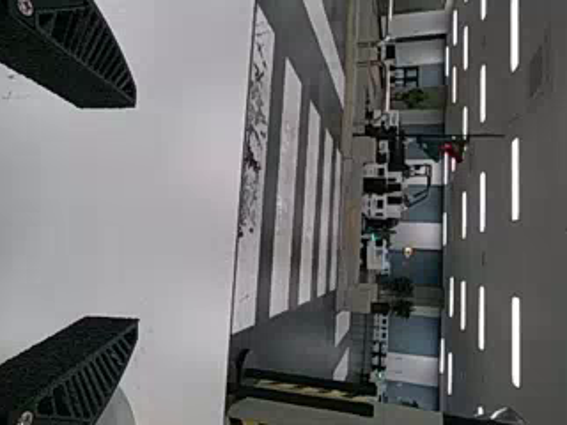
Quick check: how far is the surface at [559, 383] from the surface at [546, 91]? Measured in 3D, the distance from the surface at [559, 383] to the surface at [546, 91] is 11.3 feet.
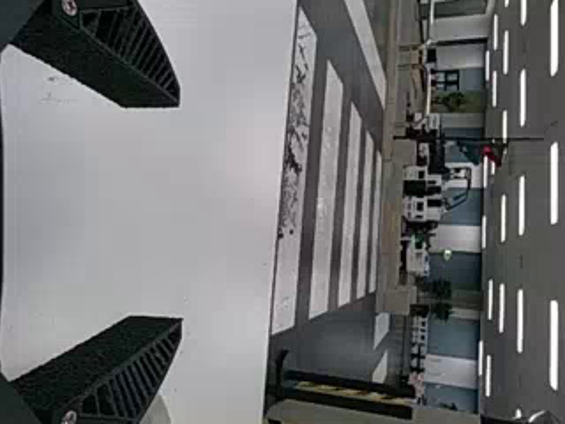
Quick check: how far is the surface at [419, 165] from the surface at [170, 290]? Measured in 3D, the distance from the surface at [419, 165] to the surface at [170, 290] is 30.4 feet.
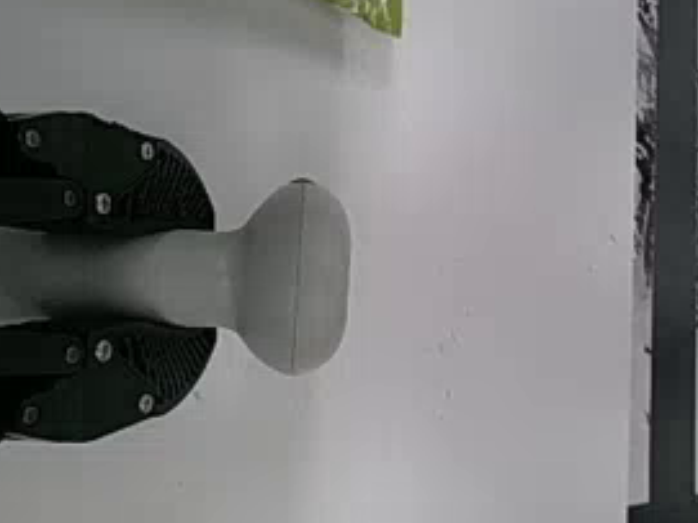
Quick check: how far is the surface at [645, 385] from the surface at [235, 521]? Measured in 3D, the distance from the surface at [645, 385] to the surface at [235, 521] is 6.2 feet.
